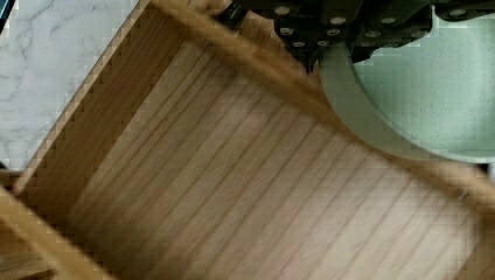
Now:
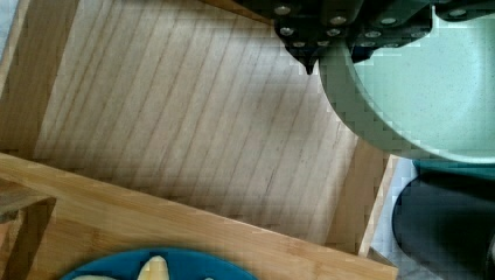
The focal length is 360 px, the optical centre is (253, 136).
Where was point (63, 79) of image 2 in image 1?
[126, 140]
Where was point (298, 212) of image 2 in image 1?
out of view
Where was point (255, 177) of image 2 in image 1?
out of view
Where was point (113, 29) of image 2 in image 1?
[187, 105]
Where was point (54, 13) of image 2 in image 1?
[132, 80]
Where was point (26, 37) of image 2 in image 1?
[92, 100]
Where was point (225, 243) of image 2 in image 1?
out of view
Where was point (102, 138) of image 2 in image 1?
[140, 208]
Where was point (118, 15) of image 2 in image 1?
[196, 92]
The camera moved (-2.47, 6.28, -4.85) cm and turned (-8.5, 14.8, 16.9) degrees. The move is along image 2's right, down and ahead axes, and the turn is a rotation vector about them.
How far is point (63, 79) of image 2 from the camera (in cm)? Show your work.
Same point in image 1: (126, 140)
Lens distortion: small
Without the rotation = (126, 140) rotated by (8.5, -14.8, -16.9) degrees = (9, 141)
Parallax in y = 141 - 79 = 62 px
Pixels from centre = 141 - 136 = 5 px
Depth = (focal length · move down - pixels from centre · move ahead) / parallax = (360 · 6.28 - 5 · (-4.85)) / 62 = (2260.8 - (-24.25)) / 62 = 2285.05 / 62 = 36.9 cm
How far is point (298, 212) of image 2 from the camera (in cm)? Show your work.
Same point in image 1: out of view, so can't triangulate
Estimated depth ≈ 40.5 cm
